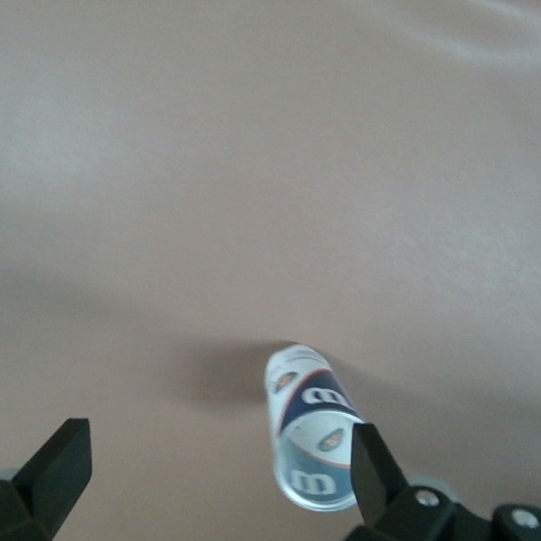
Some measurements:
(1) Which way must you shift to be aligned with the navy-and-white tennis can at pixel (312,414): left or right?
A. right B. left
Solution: A. right
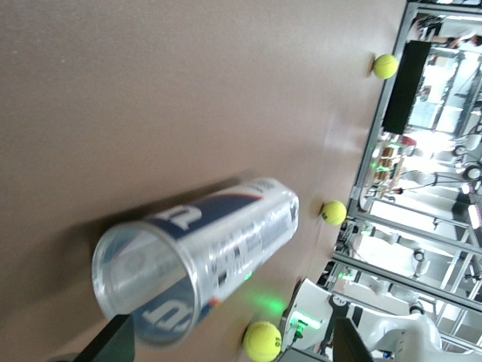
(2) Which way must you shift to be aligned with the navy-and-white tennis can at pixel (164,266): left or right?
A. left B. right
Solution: A. left
